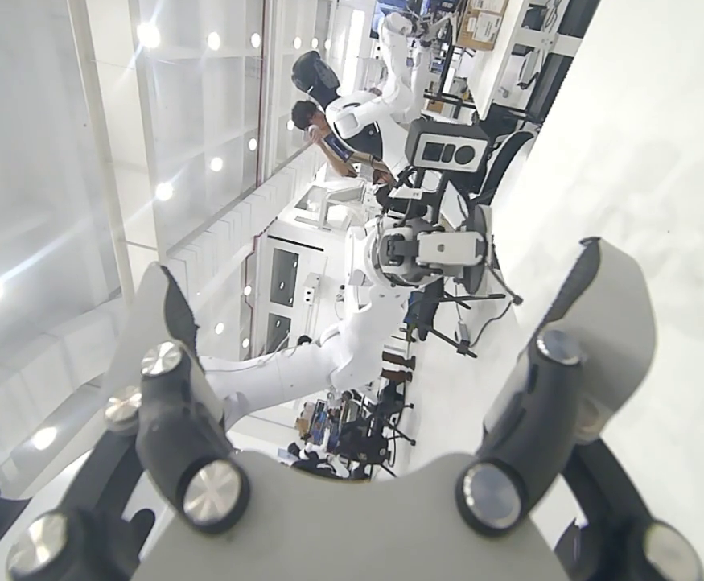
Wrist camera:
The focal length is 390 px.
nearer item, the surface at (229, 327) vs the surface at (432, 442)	surface at (432, 442)
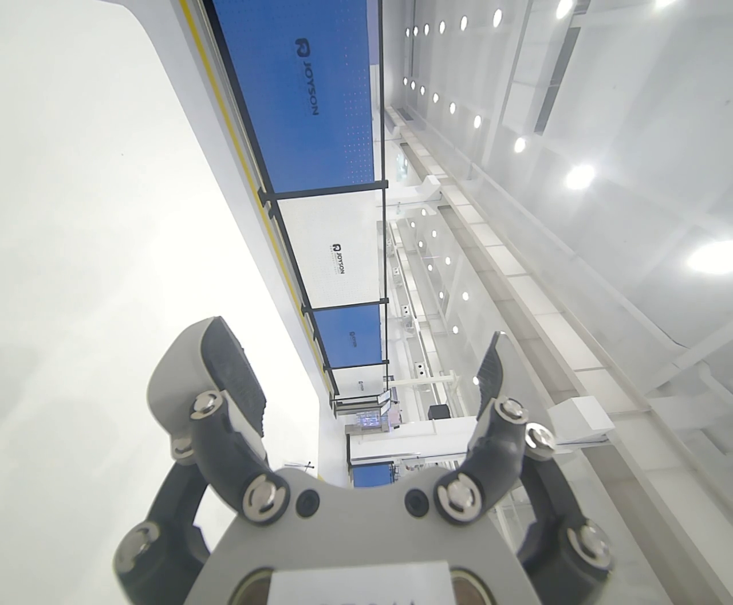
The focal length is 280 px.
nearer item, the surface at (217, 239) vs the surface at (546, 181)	surface at (217, 239)
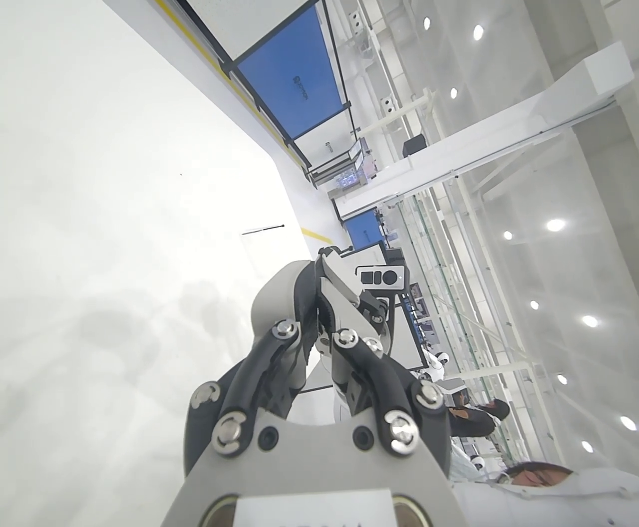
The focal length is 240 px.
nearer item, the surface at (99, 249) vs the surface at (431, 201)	surface at (99, 249)
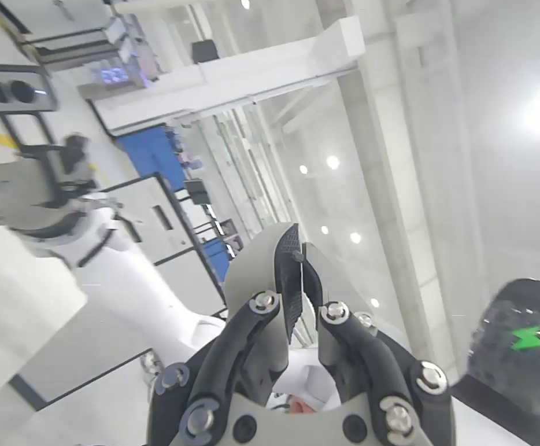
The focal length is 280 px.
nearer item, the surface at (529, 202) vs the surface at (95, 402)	surface at (95, 402)
